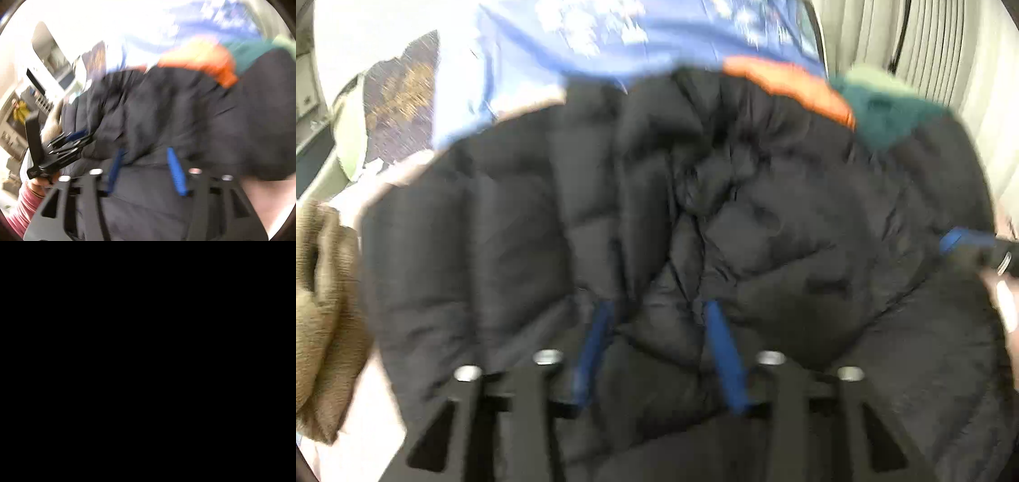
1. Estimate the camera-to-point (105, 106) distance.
27.4cm
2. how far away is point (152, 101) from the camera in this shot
22.9cm
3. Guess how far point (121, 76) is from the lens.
27.6cm
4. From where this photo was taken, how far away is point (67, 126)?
31.1cm
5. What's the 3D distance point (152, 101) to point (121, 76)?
11.8cm
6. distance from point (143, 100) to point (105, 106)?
10.7cm
